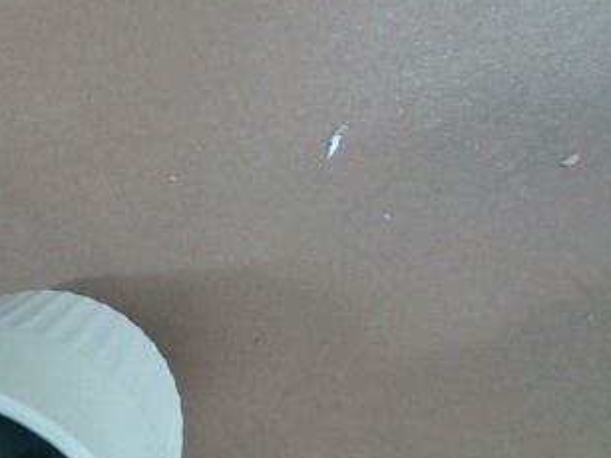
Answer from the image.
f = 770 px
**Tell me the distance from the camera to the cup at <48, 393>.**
It's 12.9 cm away.

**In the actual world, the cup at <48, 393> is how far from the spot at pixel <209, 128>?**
About 11.7 cm.

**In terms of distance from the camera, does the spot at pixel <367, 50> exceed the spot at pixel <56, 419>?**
yes

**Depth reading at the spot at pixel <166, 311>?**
Looks like 23.1 cm.

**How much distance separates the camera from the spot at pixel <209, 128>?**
I'd estimate 22.9 cm.

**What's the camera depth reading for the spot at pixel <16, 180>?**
I'd estimate 22.4 cm.

